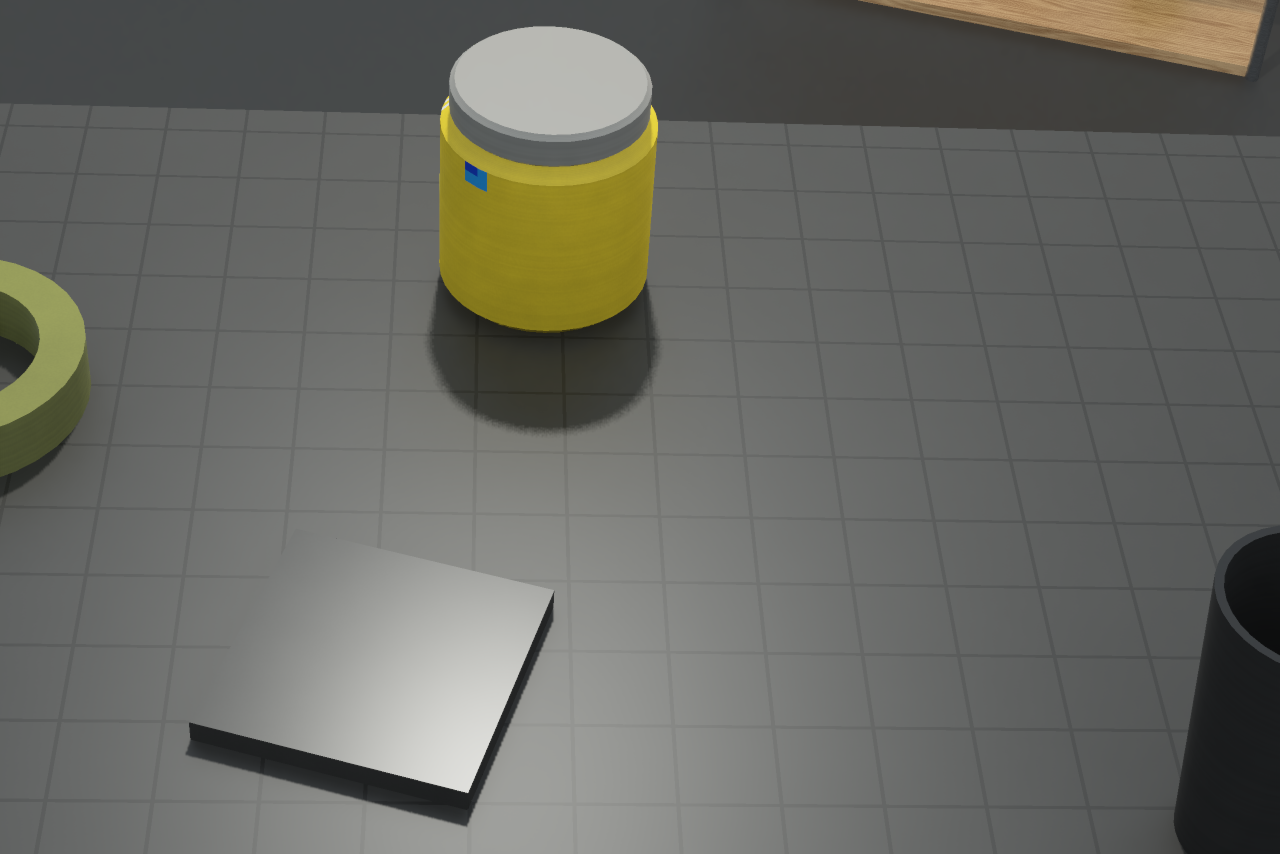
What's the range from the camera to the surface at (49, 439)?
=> 929 millimetres or so.
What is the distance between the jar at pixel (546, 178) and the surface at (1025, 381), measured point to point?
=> Close to 212 millimetres.
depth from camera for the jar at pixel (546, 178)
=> The jar at pixel (546, 178) sits about 946 millimetres away.
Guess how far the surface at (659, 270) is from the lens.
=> The camera is 1037 millimetres from the surface at (659, 270).
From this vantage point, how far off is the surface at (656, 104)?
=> Estimated at 2587 millimetres.
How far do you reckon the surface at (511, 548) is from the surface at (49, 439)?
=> That's roughly 181 millimetres.
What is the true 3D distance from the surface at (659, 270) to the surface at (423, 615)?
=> That's roughly 230 millimetres.
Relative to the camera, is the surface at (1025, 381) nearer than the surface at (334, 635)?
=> no
